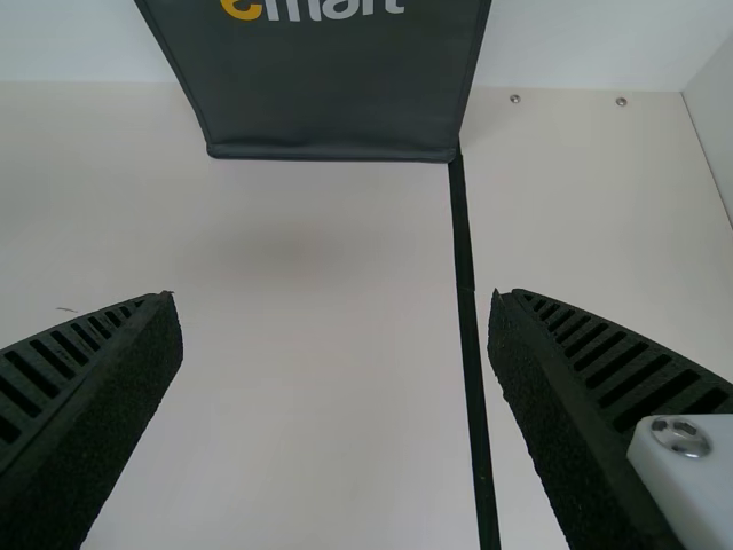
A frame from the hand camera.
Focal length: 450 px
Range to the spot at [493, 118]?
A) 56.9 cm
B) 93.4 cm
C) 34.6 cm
A) 56.9 cm

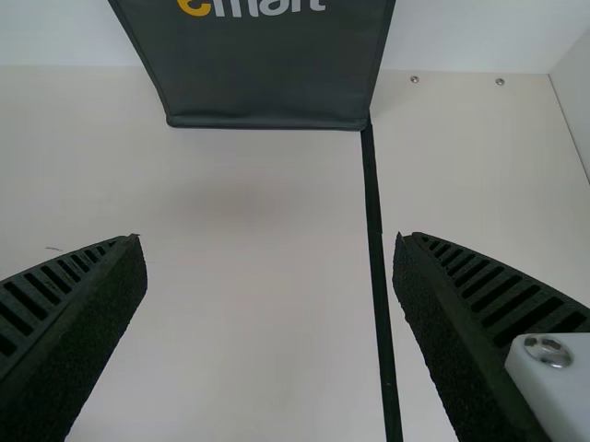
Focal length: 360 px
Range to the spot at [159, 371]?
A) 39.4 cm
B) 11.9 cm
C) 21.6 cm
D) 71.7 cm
A) 39.4 cm

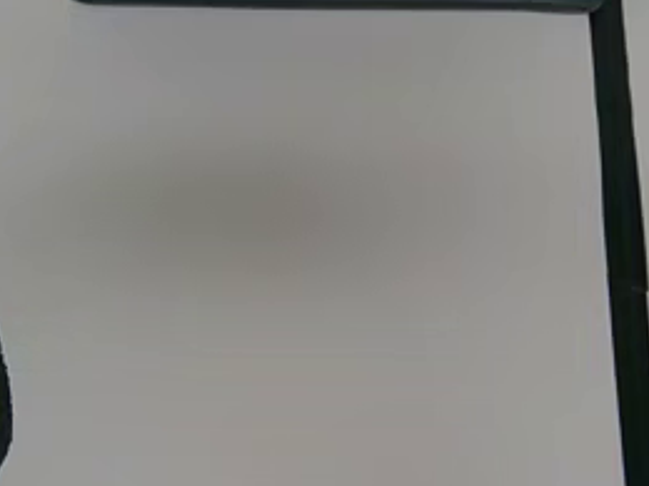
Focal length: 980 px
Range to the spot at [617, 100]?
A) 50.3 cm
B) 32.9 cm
A) 50.3 cm

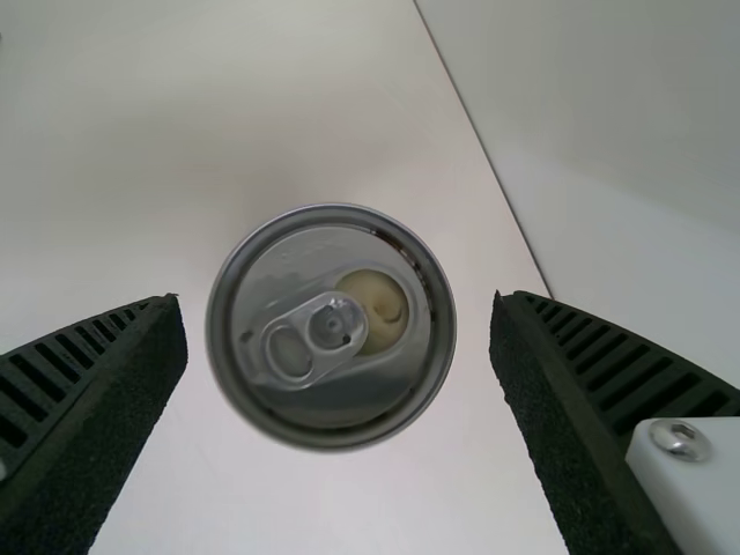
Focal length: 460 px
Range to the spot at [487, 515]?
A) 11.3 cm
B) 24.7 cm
B) 24.7 cm

